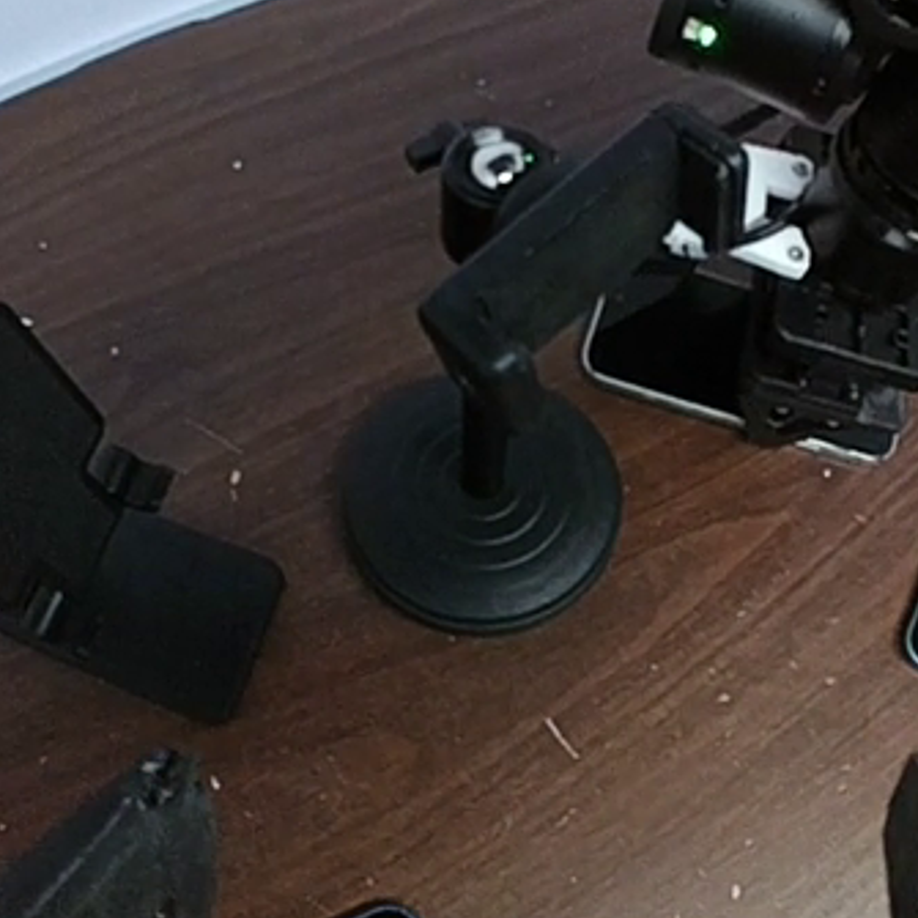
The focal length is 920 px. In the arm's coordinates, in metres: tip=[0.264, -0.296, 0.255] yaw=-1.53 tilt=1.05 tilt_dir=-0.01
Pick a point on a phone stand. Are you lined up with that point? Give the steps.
Phone stand: at (4, 491)
Going straight down, the gripper lands at: (492, 878)
Error right in the image: about -0.141 m
Error up in the image: about 0.082 m
Image right, in the arm's axes = (cos(yaw), sin(yaw)) = (cos(-1.53), sin(-1.53)) = (0.041, -0.999)
Image up, in the arm's axes = (-sin(yaw), cos(yaw)) = (0.999, 0.041)
Move = error right * image right + error up * image up = -0.141 * (0.041, -0.999) + 0.082 * (0.999, 0.041) = (0.076, 0.144) m
Target = tip + move = (0.264, -0.296) + (0.076, 0.144) = (0.340, -0.152) m
Length of the move = sqrt(0.076^2 + 0.144^2) = 0.163 m
Lined up (within 0.02 m)? 0.163 >= 0.02, so no
